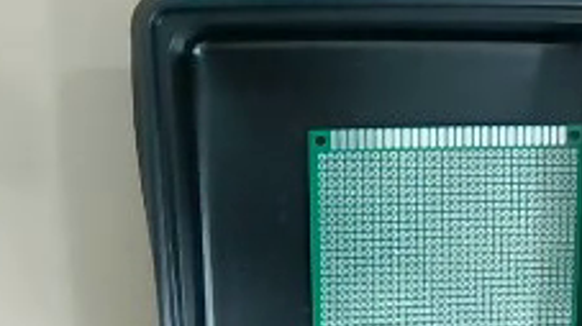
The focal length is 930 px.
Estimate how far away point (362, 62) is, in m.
0.242
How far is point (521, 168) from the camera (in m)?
0.251
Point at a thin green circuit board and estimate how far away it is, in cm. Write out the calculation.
Location: (449, 224)
Edges: (315, 322), (576, 316)
Apparent span = sqrt((576 - 315)**2 + (322 - 316)**2) = 261 px
Physical span ~ 7.9 cm
Distance from the camera = focal length * physical span / apparent span = 930 * 7.9 / 261 = 28.1 cm
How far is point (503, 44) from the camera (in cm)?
24.0
